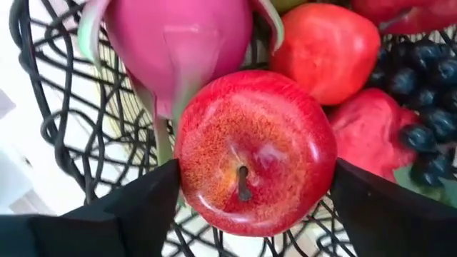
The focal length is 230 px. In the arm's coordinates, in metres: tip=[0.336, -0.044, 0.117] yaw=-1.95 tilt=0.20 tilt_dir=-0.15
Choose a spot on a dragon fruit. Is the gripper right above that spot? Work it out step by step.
Dragon fruit: pixel (175, 43)
Where the gripper would land: (252, 169)
Error right in the image ≈ -0.038 m
Error up in the image ≈ 0.059 m
Image right, in the arm's axes = (cos(yaw), sin(yaw)) = (cos(-1.95), sin(-1.95)) = (-0.370, -0.929)
Image up, in the arm's axes = (-sin(yaw), cos(yaw)) = (0.929, -0.370)
Move = error right * image right + error up * image up = -0.038 * (-0.370, -0.929) + 0.059 * (0.929, -0.370) = (0.069, 0.013) m
Target = tip + move = (0.336, -0.044) + (0.069, 0.013) = (0.405, -0.031) m
Distance to move = sqrt(0.069^2 + 0.013^2) = 0.070 m
Lined up (within 0.02 m)? 0.070 >= 0.02, so no
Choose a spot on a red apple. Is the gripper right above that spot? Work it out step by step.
Red apple: pixel (253, 150)
Where the gripper would land: (252, 169)
Error right in the image ≈ -0.001 m
Error up in the image ≈ 0.013 m
Image right, in the arm's axes = (cos(yaw), sin(yaw)) = (cos(-1.95), sin(-1.95)) = (-0.370, -0.929)
Image up, in the arm's axes = (-sin(yaw), cos(yaw)) = (0.929, -0.370)
Move = error right * image right + error up * image up = -0.001 * (-0.370, -0.929) + 0.013 * (0.929, -0.370) = (0.012, -0.004) m
Target = tip + move = (0.336, -0.044) + (0.012, -0.004) = (0.348, -0.048) m
Distance to move = sqrt(0.012^2 + (-0.004)^2) = 0.013 m
Lined up (within 0.02 m)? 0.013 < 0.02, so yes
